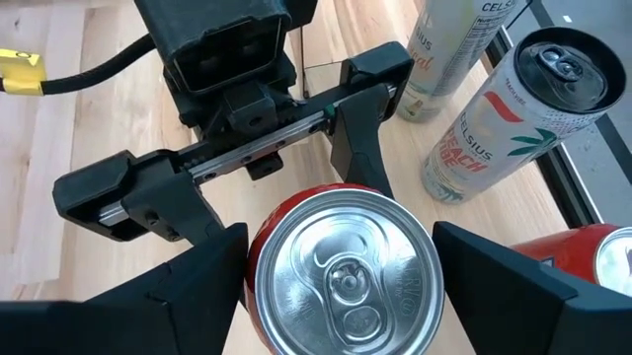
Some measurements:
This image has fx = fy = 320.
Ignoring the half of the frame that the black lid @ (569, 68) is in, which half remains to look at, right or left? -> left
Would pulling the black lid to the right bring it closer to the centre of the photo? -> no
